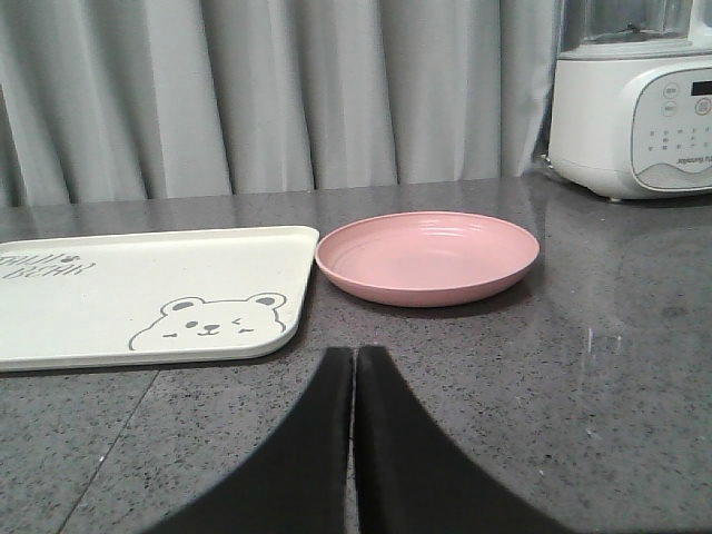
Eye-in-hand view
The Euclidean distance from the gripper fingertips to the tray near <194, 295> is 39 centimetres.
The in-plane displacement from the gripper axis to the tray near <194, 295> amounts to 14 centimetres left and 14 centimetres down.
